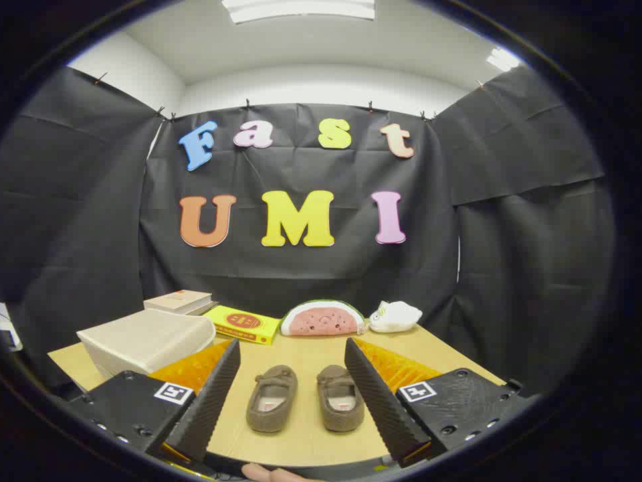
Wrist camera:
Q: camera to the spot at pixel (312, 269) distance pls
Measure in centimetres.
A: 104.4 centimetres
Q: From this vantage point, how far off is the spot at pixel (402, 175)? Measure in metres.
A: 1.097 metres
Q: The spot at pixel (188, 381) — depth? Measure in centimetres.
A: 6.9 centimetres
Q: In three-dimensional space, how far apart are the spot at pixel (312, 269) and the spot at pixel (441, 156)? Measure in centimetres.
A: 114.2 centimetres
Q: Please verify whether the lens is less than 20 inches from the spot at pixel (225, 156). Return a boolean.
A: false
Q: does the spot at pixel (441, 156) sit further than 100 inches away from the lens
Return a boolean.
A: false
